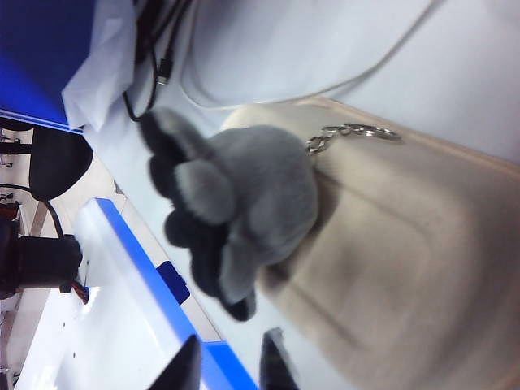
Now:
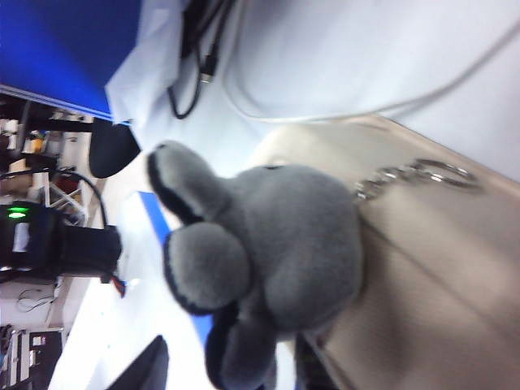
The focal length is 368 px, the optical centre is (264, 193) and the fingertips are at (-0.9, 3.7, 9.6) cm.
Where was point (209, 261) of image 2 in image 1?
[209, 184]
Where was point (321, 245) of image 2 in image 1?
[286, 179]
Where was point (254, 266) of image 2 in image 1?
[239, 196]
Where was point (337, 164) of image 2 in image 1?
[291, 128]
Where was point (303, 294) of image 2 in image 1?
[277, 216]
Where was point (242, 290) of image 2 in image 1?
[231, 214]
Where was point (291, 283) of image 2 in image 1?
[267, 208]
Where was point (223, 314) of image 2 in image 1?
[216, 236]
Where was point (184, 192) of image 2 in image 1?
[180, 137]
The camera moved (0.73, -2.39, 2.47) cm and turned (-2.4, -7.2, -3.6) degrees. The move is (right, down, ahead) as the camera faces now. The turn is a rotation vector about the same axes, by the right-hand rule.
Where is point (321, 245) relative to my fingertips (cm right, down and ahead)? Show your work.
Same point in image 1: (286, 179)
Lens distortion: small
Without the rotation = (286, 179) rotated by (2.4, 7.2, 3.6) degrees = (334, 166)
Disparity in y = 166 − 245 = -79 px
Pixels from centre = 166 − 193 = -27 px
Depth = (focal length × move down − pixels from centre × move ahead) ÷ disparity = (368 × (-2.39) − (-27) × 2.47) ÷ (-79) = (-879.52 − (-66.69)) ÷ (-79) = -812.83 ÷ (-79) = 10.3 cm
Right of the camera = (x − centre x) × depth ÷ focal length = (321 − 264) × 10.3 ÷ 368 = 1.6 cm
Down from the camera = (y − centre y) × depth ÷ focal length = (245 − 193) × 10.3 ÷ 368 = 1.5 cm
From the fingertips = (right, down, depth) − fingertips = (1.6, 1.5, 10.3) − (-0.9, 3.7, 9.6) = (2.5, -2.2, 0.7) cm
Would the fingertips close on that exact spot? no
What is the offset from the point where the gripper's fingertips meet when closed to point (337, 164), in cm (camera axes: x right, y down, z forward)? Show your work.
Same point in image 1: (291, 128)
Lens distortion: small
Without the rotation = (291, 128) rotated by (2.4, 7.2, 3.6) degrees = (343, 114)
Disparity in y = 114 − 164 = -50 px
Pixels from centre = 114 − 193 = -79 px
Depth = (focal length × move down − pixels from centre × move ahead) ÷ disparity = (368 × (-2.39) − (-79) × 2.47) ÷ (-50) = (-879.52 − (-195.13)) ÷ (-50) = -684.39 ÷ (-50) = 13.7 cm
Right of the camera = (x − centre x) × depth ÷ focal length = (337 − 264) × 13.7 ÷ 368 = 2.7 cm
Down from the camera = (y − centre y) × depth ÷ focal length = (164 − 193) × 13.7 ÷ 368 = -1.1 cm
From the fingertips = (right, down, depth) − fingertips = (2.7, -1.1, 13.7) − (-0.9, 3.7, 9.6) = (3.6, -4.8, 4.1) cm
Would the fingertips close on that exact spot? no
